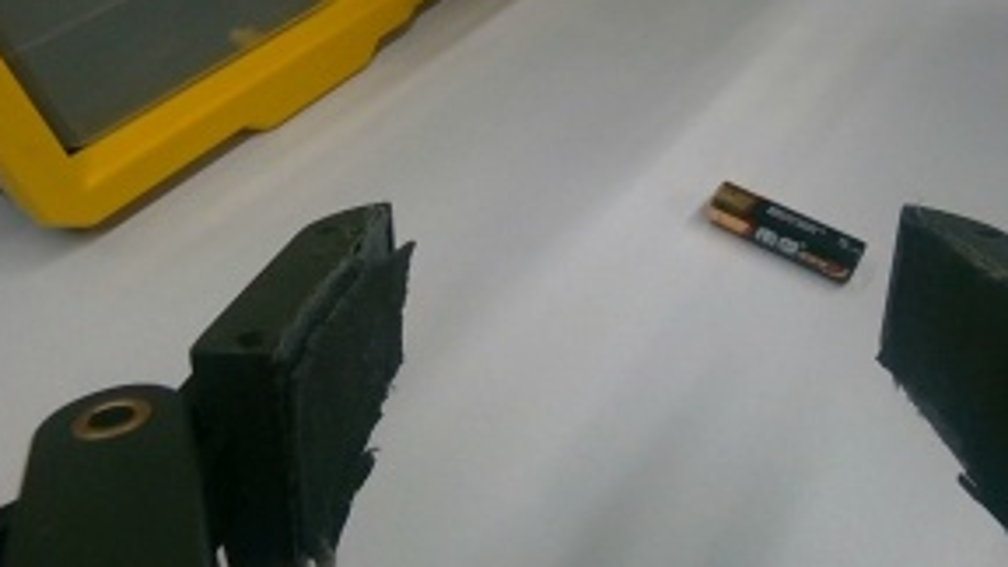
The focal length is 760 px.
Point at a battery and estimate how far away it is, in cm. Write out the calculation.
Pixel: (743, 215)
Edge pixels: (711, 200), (855, 264)
Size in the image = sqrt((855 - 711)^2 + (264 - 200)^2) = 158 px
Actual size: about 4.9 cm
Distance from the camera = focal length * actual size / size in the image = 760 * 4.9 / 158 = 23.6 cm
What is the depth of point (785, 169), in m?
0.28
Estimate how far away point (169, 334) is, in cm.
22.5
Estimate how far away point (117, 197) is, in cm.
24.4
